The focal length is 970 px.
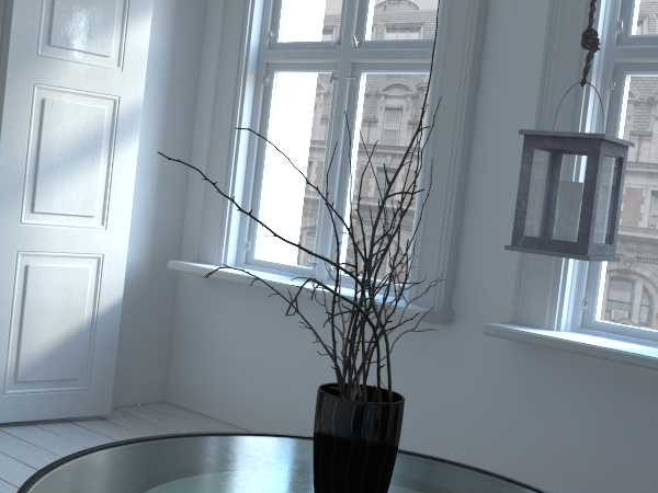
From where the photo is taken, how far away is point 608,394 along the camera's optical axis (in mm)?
3545

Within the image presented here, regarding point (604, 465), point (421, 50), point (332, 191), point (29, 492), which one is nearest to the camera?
point (29, 492)

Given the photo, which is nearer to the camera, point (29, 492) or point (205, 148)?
point (29, 492)

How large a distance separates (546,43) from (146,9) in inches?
71.4

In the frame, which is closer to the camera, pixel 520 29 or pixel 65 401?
pixel 520 29

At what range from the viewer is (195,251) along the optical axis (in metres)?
4.87

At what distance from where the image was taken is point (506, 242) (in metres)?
3.80

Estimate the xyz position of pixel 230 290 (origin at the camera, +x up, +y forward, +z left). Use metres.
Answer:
(-0.22, 4.71, 0.48)

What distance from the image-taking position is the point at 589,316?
365cm

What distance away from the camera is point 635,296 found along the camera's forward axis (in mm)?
3572

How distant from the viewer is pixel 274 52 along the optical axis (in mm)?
4607

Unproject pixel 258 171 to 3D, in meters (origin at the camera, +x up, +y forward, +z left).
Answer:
(0.36, 4.69, 0.34)

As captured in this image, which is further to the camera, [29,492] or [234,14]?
[234,14]

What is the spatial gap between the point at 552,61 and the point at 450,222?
0.73 m

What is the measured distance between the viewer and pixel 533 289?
3.66m

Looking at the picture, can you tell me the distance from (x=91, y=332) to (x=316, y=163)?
50.7 inches

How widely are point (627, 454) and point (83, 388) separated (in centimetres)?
234

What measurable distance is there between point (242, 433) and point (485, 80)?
1.92m

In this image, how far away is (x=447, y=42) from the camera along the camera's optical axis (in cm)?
391

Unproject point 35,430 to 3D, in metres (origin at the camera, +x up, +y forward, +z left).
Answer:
(-0.80, 4.17, 1.27)

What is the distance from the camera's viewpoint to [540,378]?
3.71 meters

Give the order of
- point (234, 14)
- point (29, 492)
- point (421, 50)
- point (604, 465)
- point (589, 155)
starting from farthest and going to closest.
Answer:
point (234, 14) → point (421, 50) → point (604, 465) → point (589, 155) → point (29, 492)

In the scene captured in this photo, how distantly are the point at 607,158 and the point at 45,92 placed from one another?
8.25ft
